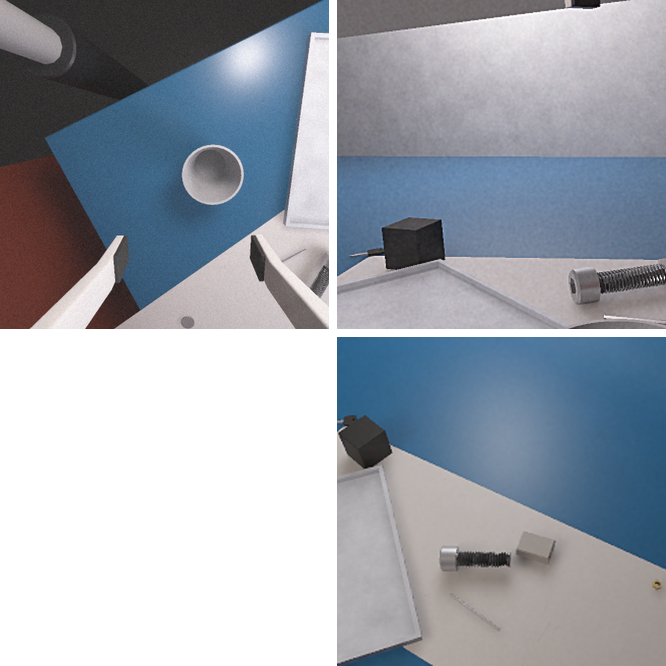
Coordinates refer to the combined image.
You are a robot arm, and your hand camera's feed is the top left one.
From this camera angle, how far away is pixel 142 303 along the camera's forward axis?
424 millimetres

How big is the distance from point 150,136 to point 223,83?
0.140 meters

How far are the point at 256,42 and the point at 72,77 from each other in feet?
0.951

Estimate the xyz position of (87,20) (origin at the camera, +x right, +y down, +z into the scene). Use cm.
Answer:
(-40.6, -77.8, 125.1)

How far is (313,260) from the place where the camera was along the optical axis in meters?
0.362

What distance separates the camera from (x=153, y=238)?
39.7 cm

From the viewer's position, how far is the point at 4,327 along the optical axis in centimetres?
41.3

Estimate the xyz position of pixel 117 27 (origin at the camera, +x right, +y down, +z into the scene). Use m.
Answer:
(-0.251, -0.735, 1.235)

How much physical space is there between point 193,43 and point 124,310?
1.223 meters

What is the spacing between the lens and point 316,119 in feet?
1.045

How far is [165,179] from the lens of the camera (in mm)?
375

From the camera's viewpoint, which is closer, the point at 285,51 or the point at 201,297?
the point at 285,51

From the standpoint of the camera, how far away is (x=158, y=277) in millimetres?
410

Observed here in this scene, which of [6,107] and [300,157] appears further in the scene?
[6,107]

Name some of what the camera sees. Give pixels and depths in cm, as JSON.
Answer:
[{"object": "cup", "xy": [212, 174], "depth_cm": 35.8}, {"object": "coin", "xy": [187, 322], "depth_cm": 41.5}, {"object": "bolt", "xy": [327, 272], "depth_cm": 34.0}]

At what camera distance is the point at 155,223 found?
39.2 cm

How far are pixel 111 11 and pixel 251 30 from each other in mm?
751
